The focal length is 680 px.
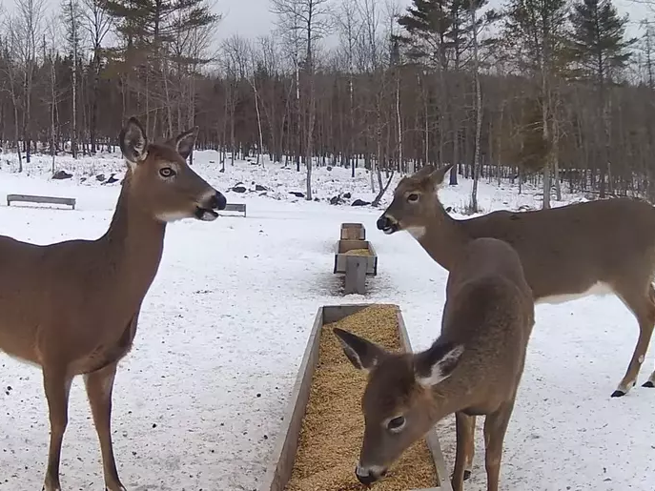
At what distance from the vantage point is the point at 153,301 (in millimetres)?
9691

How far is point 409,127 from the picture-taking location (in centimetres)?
4165

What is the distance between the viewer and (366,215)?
23.1 meters

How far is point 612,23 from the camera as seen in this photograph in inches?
1258

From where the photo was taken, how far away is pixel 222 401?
5750 millimetres

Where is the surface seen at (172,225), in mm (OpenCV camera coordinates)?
(-4153, -535, 18027)

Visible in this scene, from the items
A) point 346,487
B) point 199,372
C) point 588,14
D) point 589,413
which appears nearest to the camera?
point 346,487

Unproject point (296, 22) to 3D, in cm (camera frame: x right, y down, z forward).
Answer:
(-138, -979, 2963)

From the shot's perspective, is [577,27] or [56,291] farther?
[577,27]

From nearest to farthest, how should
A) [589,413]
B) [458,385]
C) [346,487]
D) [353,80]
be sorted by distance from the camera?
[458,385]
[346,487]
[589,413]
[353,80]

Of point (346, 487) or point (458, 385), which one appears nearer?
point (458, 385)

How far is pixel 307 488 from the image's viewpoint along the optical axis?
4015 millimetres

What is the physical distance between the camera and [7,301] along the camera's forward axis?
13.0ft

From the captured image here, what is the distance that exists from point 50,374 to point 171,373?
2727 mm

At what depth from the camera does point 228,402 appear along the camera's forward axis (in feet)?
18.8

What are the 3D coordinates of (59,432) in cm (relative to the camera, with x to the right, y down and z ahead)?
(-154, 107, 387)

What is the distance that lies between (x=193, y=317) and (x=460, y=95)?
29.0 metres

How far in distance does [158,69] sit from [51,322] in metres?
29.6

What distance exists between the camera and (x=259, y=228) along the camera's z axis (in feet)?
59.8

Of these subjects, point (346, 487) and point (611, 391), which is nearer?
point (346, 487)

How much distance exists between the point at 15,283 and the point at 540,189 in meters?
38.6

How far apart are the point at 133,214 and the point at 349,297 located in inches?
253

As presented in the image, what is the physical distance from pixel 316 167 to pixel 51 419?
126 ft
